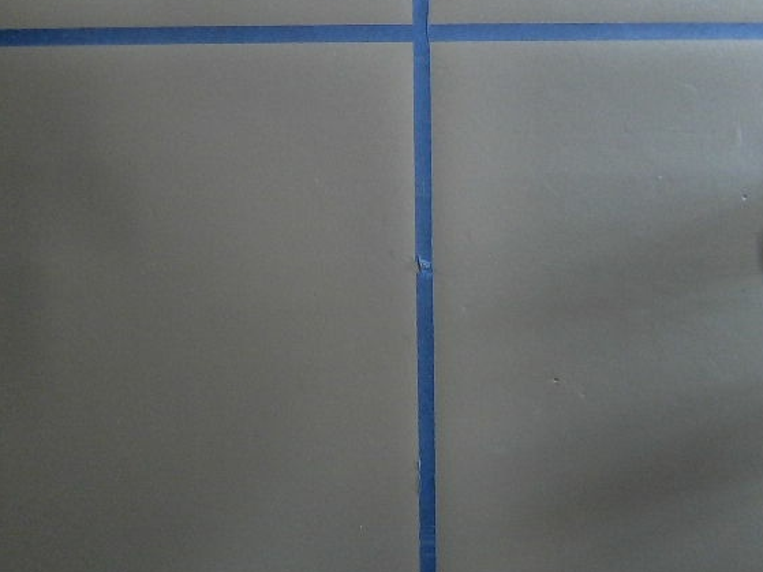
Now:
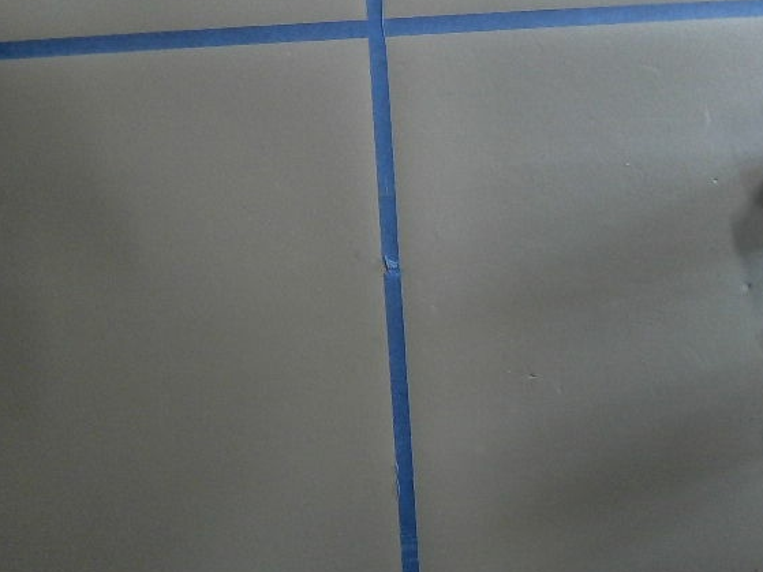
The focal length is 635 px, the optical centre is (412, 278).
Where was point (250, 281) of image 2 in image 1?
[285, 274]
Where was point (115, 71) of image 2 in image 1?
[164, 62]
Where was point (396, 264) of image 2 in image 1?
[429, 264]
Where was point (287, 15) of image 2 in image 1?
[335, 16]
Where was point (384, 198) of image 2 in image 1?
[420, 199]
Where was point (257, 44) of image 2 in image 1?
[304, 42]
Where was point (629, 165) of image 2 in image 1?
[661, 179]
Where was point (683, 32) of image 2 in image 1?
[719, 51]
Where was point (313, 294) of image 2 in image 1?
[346, 289]
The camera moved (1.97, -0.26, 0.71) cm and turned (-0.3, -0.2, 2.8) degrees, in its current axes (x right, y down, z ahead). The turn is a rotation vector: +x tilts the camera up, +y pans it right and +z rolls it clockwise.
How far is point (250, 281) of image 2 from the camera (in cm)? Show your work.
Same point in image 1: (285, 274)
Lens distortion: small
With the camera's turn undone = (285, 274) rotated by (0.3, 0.2, -2.8) degrees = (287, 277)
Shift in x = 287 - 250 = 37 px
Pixels from centre = 287 - 412 = -125 px
Depth = (focal length · move right - pixels from centre · move ahead) / shift = (635 · 1.97 - (-125) · 0.71) / 37 = (1250.95 - (-88.75)) / 37 = 1339.7 / 37 = 36.2 cm
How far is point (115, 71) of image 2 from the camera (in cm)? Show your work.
Same point in image 1: (164, 62)
Lens distortion: small
With the camera's turn undone = (164, 62) rotated by (0.3, 0.2, -2.8) degrees = (156, 71)
Shift in x = 156 - 115 = 41 px
Pixels from centre = 156 - 412 = -256 px
Depth = (focal length · move right - pixels from centre · move ahead) / shift = (635 · 1.97 - (-256) · 0.71) / 41 = (1250.95 - (-181.76)) / 41 = 1432.71 / 41 = 34.9 cm
